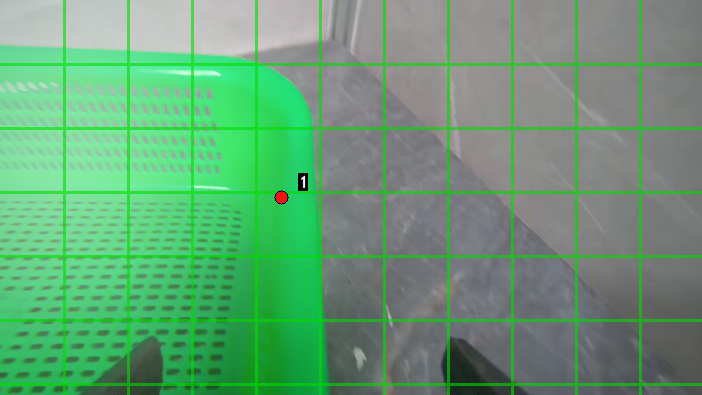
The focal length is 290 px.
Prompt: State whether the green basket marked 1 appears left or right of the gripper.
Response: left

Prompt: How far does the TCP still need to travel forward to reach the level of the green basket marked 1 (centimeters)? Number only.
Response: 5.0

